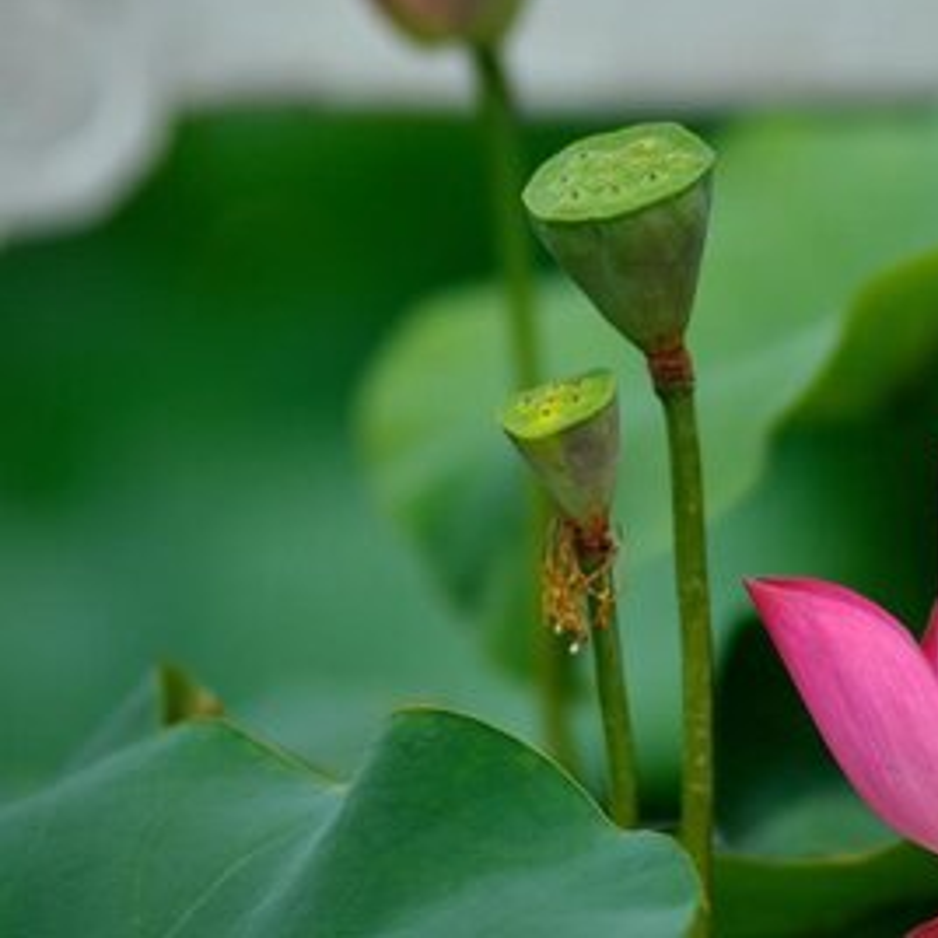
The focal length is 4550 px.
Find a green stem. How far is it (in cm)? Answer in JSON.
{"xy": [523, 355], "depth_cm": 170.5}
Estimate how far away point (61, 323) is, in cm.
231.3
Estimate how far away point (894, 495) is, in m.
1.994
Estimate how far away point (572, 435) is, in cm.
118.1
